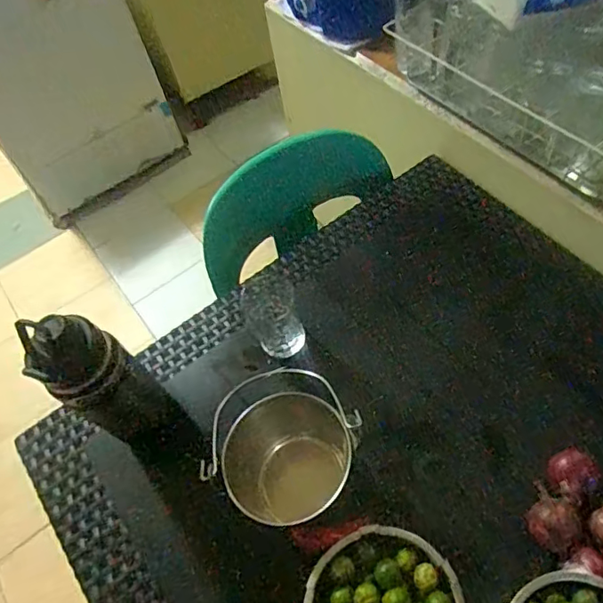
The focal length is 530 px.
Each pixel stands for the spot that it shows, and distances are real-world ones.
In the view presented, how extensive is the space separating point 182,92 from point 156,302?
86.6 cm

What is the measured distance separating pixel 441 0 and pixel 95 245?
1615 mm

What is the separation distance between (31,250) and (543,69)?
6.083 feet

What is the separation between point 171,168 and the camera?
81.55 inches

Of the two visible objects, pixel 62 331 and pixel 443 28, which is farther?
pixel 443 28

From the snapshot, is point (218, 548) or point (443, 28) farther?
point (443, 28)

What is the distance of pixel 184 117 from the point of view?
82.97 inches

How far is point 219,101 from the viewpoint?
2.117m

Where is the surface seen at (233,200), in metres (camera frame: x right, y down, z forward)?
(-0.110, -0.167, 0.876)

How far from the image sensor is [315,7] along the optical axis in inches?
39.84

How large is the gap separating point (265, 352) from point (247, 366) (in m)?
0.038

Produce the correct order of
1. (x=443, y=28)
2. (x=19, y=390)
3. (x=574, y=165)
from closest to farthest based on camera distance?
1. (x=574, y=165)
2. (x=443, y=28)
3. (x=19, y=390)

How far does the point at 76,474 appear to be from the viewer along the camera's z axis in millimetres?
734

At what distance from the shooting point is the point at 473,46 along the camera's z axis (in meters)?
0.755

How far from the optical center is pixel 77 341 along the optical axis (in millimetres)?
516

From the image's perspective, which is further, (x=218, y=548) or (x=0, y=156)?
(x=0, y=156)

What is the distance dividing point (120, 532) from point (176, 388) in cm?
18.7

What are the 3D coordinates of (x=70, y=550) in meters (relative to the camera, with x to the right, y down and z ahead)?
(-0.270, 0.292, 0.687)

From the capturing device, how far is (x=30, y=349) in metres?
0.513

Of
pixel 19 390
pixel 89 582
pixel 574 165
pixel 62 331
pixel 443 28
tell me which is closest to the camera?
pixel 62 331

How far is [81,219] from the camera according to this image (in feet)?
6.866

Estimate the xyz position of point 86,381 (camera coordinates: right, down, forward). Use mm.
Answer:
(-203, 75, 540)

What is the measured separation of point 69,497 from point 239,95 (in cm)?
179.8
